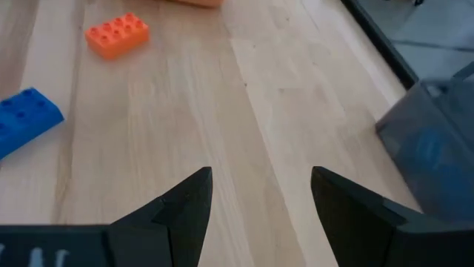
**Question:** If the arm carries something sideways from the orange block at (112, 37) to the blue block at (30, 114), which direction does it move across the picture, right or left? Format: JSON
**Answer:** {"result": "left"}

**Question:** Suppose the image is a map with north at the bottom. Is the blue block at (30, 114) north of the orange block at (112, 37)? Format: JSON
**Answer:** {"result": "yes"}

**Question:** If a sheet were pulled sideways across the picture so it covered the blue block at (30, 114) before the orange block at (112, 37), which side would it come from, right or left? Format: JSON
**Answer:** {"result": "left"}

